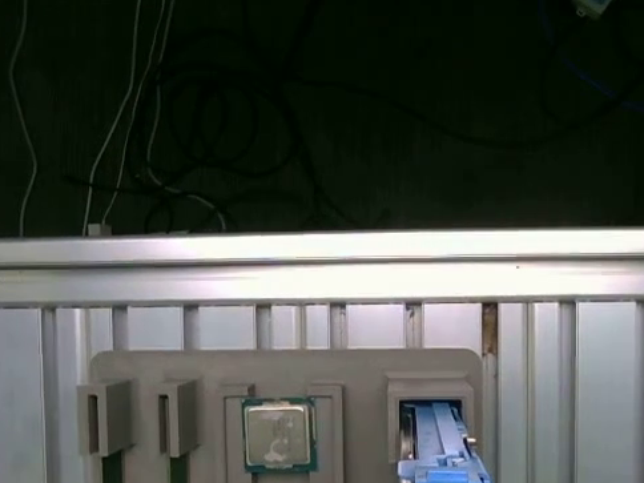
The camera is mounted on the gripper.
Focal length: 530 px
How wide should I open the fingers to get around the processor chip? 3.5 cm
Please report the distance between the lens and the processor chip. 26.1 cm
